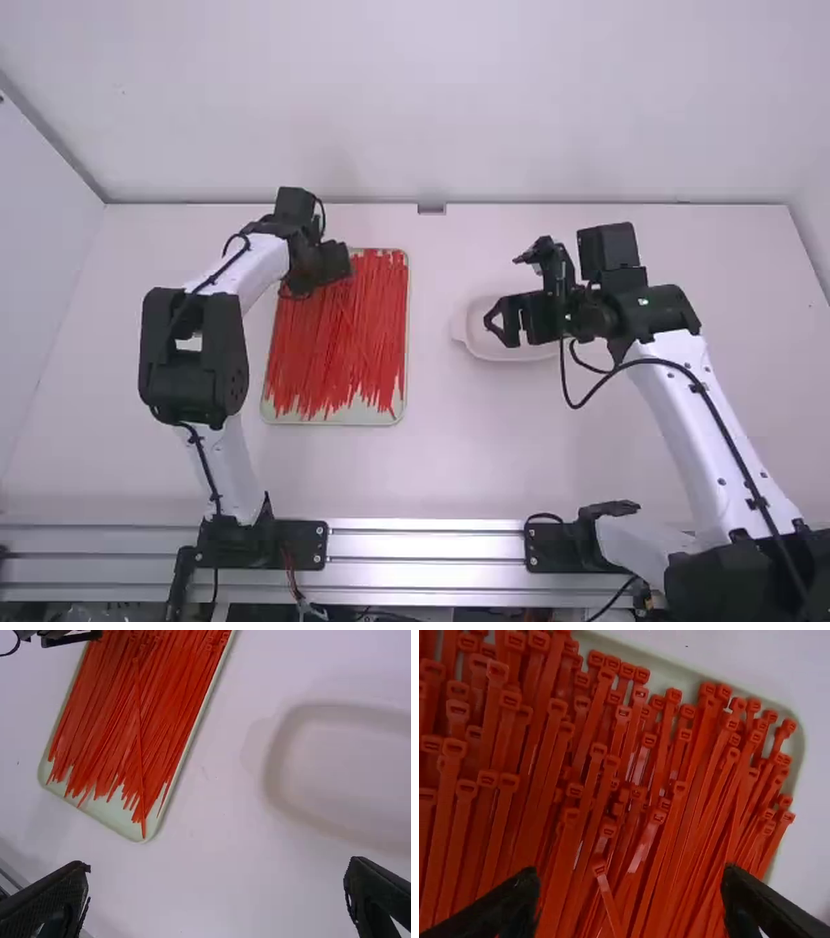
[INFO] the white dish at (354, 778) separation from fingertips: 250 mm
